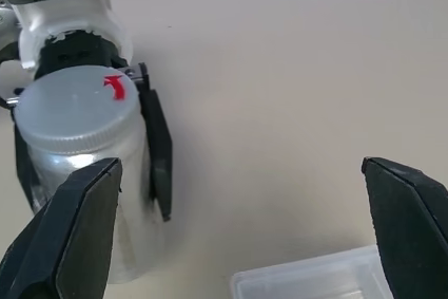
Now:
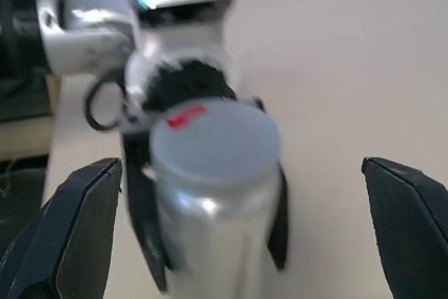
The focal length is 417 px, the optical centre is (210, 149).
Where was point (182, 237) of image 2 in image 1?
hidden
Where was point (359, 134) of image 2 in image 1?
[277, 98]
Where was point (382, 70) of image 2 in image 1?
[299, 35]
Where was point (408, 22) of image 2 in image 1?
out of view
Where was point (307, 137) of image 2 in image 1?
[227, 105]
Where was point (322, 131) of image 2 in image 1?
[241, 98]
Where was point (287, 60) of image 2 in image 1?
[209, 33]
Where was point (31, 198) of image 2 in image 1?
out of view
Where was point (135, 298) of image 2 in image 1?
hidden
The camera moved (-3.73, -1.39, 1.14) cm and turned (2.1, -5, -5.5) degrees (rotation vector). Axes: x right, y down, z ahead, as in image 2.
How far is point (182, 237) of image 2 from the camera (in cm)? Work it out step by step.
Same point in image 1: hidden, so can't triangulate
Depth ≈ 16.5 cm
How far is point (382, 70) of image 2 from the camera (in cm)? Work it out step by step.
Same point in image 1: (299, 35)
Lens distortion: small
With the camera's turn undone = (299, 35) rotated by (-2.1, 5, 5.5) degrees = (347, 60)
Disparity in x = 347 - 382 = -35 px
Pixels from centre = 347 - 210 = 137 px
Depth = (focal length * move right - pixels from centre * move ahead) / disparity = (417 * (-3.73) - 137 * 1.14) / (-35) = (-1555.41 - 156.18) / (-35) = -1711.59 / (-35) = 48.9 cm
